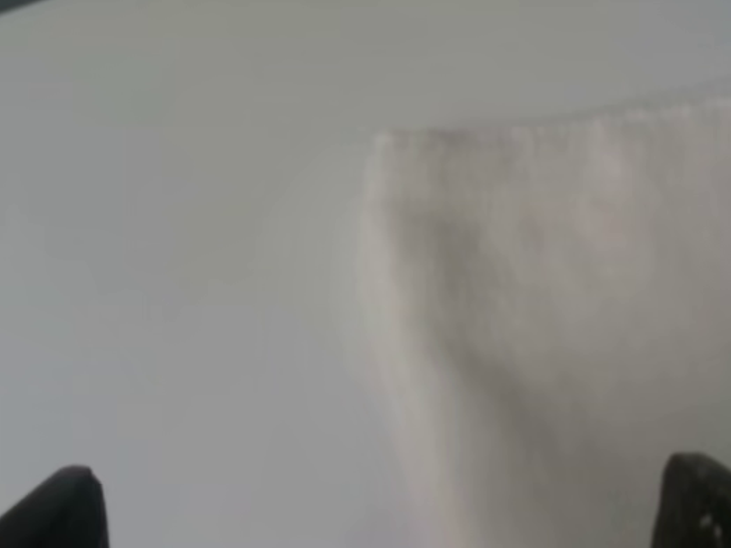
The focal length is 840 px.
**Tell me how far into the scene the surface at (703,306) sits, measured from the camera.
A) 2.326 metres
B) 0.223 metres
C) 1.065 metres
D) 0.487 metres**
B

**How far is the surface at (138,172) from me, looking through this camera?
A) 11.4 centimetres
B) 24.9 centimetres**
B

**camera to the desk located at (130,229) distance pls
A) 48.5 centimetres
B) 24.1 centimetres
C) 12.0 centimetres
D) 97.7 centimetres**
B

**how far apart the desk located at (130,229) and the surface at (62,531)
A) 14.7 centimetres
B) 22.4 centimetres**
A

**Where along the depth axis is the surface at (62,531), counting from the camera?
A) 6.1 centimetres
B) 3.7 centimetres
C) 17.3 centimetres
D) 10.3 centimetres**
D

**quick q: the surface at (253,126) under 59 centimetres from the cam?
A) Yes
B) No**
A

